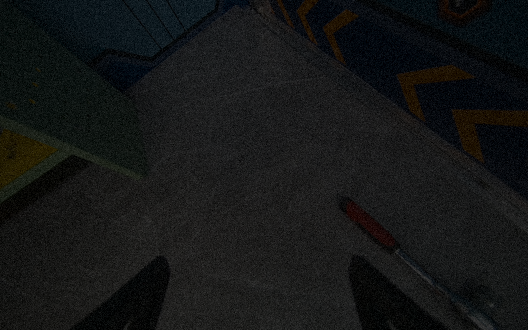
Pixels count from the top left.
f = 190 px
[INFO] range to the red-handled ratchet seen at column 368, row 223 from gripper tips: 16cm
